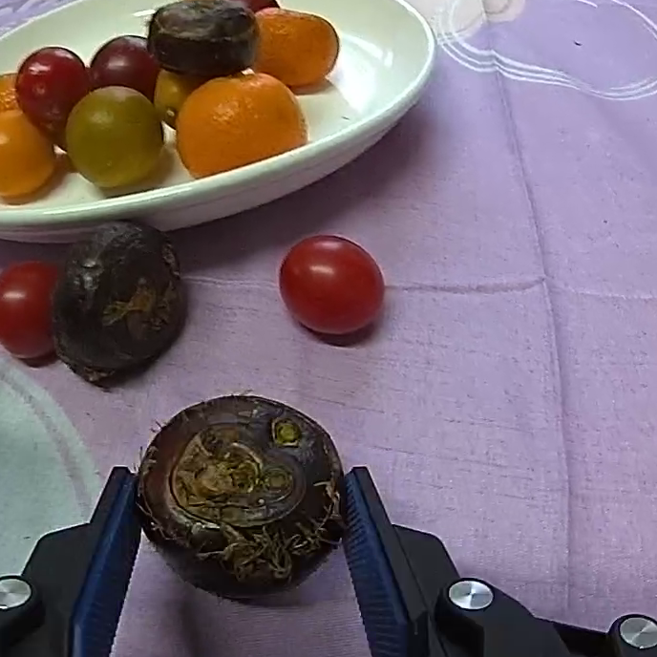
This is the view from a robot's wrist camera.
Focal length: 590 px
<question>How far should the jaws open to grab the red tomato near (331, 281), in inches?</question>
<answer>approximately 1.2in</answer>
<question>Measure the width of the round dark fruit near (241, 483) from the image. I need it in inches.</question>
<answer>approximately 1.6in</answer>
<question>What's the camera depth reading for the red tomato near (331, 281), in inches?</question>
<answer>approximately 6.3in</answer>
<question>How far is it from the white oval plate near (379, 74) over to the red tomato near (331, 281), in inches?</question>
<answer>approximately 5.5in</answer>
